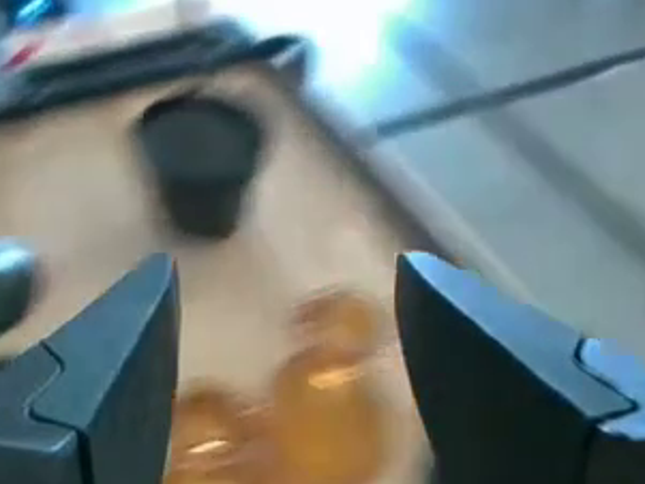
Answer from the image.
How far away from the viewer does the black pot @ (200, 133) sit?
approx. 24.4 inches
width of the black pot @ (200, 133)?
approx. 3.5 inches
Let me know the length of the black pot @ (200, 133).
approx. 5.1 inches
